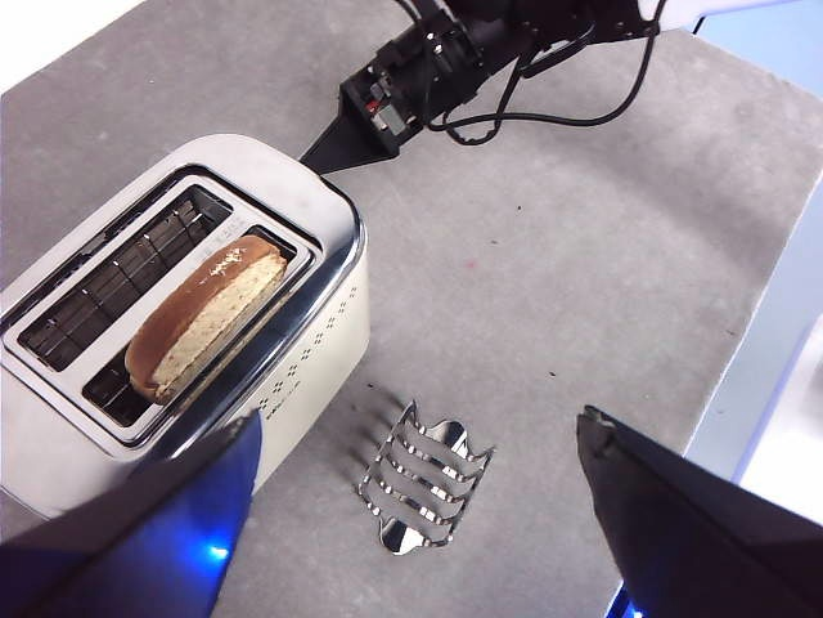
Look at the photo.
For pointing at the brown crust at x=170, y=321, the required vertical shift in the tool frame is down.
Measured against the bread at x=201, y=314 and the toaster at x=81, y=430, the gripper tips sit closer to the bread.
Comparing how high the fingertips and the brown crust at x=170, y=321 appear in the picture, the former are lower.
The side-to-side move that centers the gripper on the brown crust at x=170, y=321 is 12.5 cm to the left.
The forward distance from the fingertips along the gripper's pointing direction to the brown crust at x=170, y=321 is 15.8 cm.
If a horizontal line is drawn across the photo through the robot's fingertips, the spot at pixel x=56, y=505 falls below it.
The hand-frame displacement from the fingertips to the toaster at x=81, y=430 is 17.9 cm to the left, 9.7 cm down and 15.3 cm forward.
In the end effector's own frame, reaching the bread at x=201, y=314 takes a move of 11.3 cm to the left, 3.6 cm down and 16.6 cm forward.
